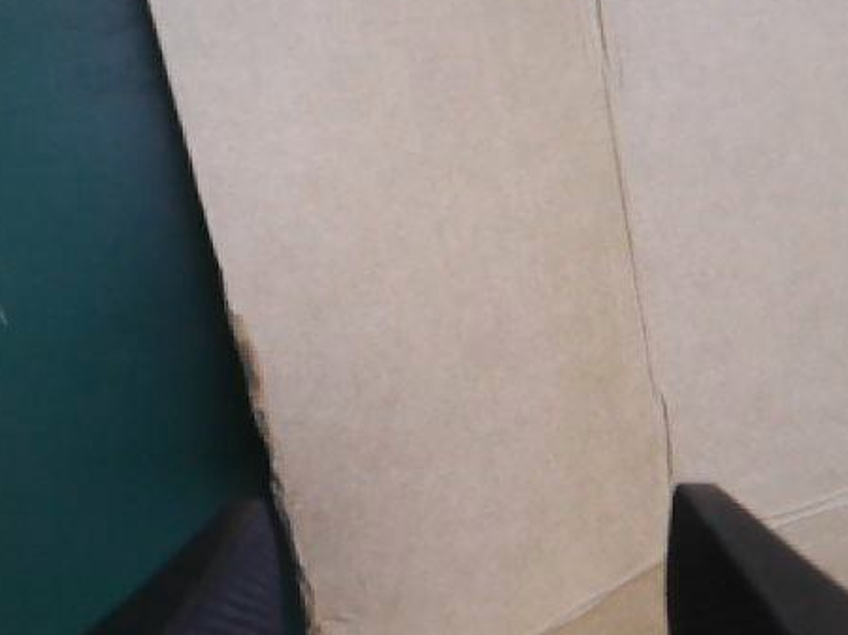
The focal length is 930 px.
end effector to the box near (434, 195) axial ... 10.1 centimetres
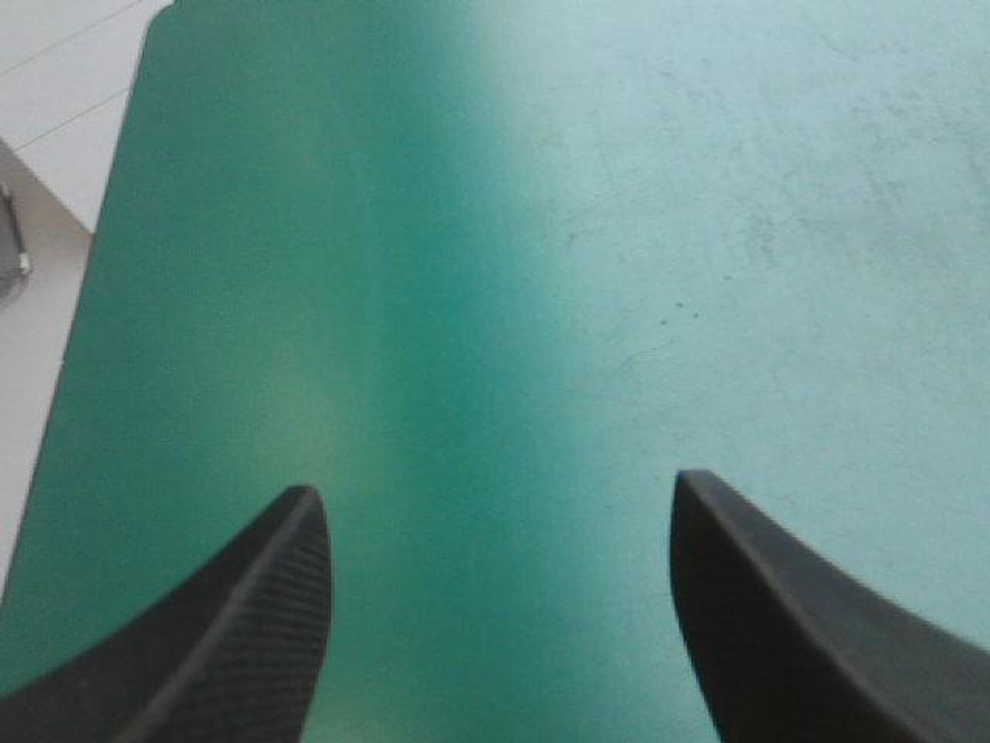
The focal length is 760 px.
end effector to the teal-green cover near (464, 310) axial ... 31.0 centimetres
